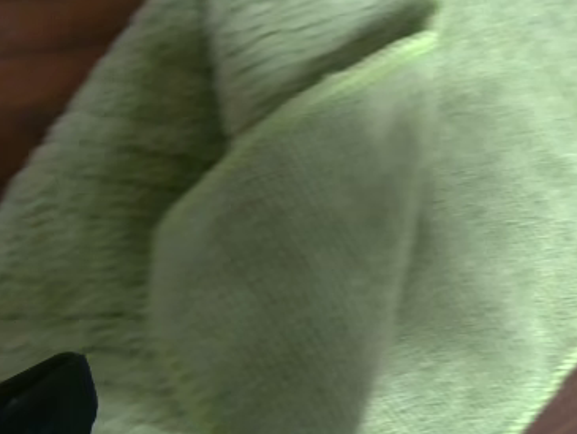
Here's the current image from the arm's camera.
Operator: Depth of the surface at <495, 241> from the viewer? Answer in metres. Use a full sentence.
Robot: The range from the camera to the surface at <495, 241> is 0.147 metres.
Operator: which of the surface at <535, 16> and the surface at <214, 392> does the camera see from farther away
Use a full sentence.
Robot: Checking the surface at <535, 16> against the surface at <214, 392>, the farther from the camera turns out to be the surface at <535, 16>.
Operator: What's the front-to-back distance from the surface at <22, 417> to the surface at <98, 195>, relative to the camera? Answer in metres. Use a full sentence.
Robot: The depth offset of the surface at <98, 195> relative to the surface at <22, 417> is 0.049 metres.
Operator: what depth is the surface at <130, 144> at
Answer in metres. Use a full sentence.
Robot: From where the picture was taken, the surface at <130, 144> is about 0.132 metres away.
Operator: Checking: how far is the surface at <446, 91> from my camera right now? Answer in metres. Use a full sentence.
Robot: The surface at <446, 91> appears at a camera distance of 0.146 metres.
